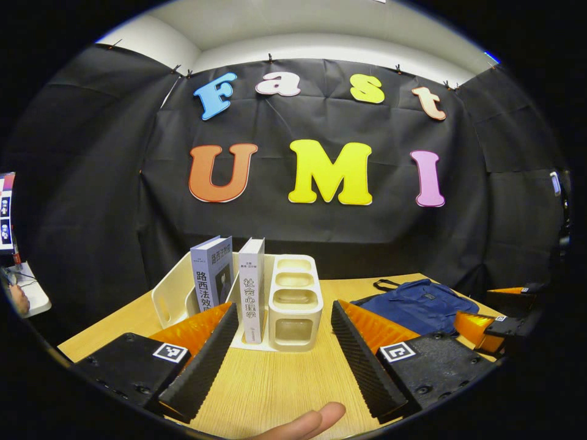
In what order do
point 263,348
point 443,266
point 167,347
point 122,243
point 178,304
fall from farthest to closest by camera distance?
point 443,266, point 122,243, point 178,304, point 263,348, point 167,347

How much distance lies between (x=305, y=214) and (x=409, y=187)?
46.8 cm

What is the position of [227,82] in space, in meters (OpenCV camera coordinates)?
(-0.340, -0.827, 0.748)

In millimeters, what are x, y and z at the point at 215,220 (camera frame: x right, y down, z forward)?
(-309, 0, 735)

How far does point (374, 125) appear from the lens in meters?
0.730

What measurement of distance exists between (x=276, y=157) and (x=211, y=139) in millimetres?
317

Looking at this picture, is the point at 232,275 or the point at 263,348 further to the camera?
the point at 232,275

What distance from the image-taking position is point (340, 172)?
74.2cm

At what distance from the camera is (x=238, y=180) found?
2.441ft

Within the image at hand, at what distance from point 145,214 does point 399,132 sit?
122.7 cm

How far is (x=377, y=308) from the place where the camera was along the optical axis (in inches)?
16.78

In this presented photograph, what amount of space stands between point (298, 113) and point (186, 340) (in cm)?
90.6

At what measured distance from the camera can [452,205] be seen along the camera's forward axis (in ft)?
2.162

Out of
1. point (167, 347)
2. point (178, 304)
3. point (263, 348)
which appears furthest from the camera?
point (178, 304)

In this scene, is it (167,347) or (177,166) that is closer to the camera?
(167,347)

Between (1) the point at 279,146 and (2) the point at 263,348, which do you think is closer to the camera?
(2) the point at 263,348

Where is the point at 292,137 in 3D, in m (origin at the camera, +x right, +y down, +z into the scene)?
(-0.003, -0.386, 0.746)

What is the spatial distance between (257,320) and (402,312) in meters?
0.348

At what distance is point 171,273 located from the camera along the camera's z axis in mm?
365

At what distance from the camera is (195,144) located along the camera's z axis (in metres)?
0.740

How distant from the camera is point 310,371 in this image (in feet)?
0.800

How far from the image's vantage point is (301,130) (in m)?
0.747

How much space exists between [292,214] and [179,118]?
2.581 ft
